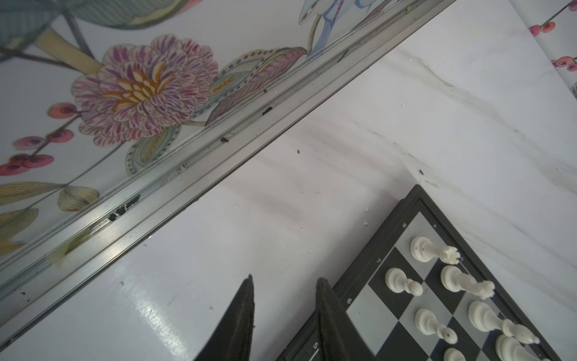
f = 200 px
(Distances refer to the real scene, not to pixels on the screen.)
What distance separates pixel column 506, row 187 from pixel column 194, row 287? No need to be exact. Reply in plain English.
13 inches or so.
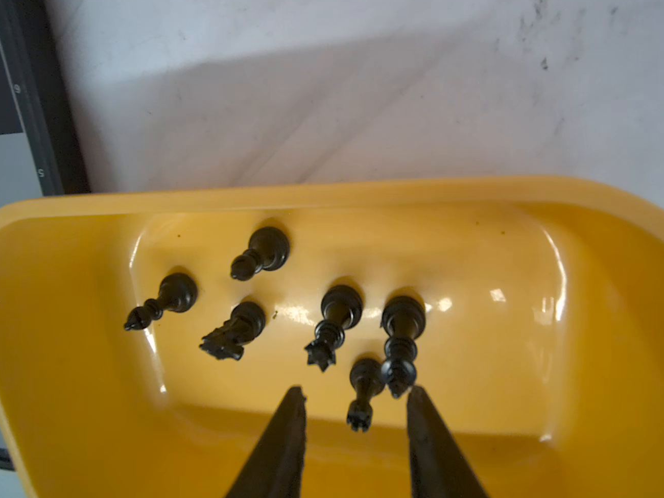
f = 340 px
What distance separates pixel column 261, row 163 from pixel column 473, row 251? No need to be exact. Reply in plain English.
4 inches or so.
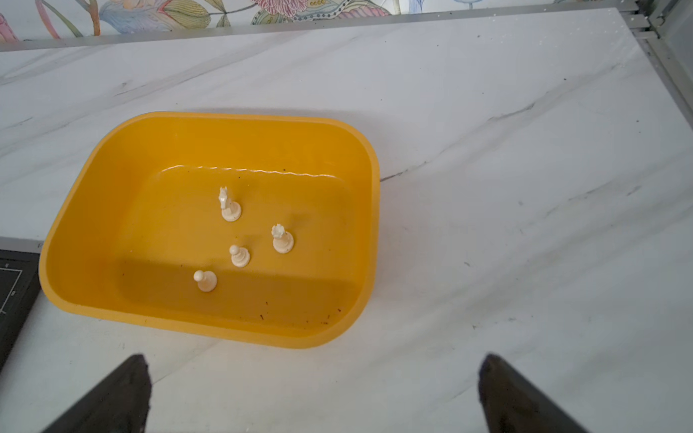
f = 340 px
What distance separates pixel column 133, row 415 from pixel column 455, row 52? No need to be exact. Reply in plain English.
16 inches or so.
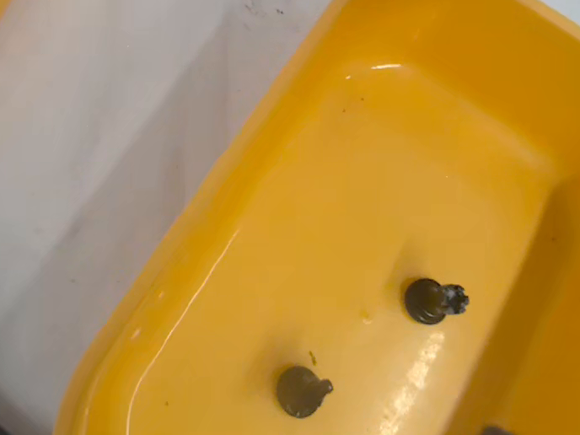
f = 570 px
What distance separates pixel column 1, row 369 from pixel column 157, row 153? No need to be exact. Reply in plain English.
4 inches or so.
